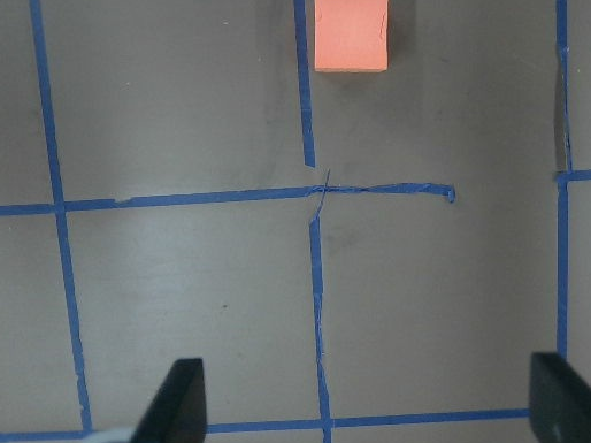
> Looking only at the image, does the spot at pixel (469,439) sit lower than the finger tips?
Yep
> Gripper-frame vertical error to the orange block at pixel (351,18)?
Up: 15.5 centimeters
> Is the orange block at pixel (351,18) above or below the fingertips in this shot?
Above
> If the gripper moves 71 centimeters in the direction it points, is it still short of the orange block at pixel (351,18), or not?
Nope
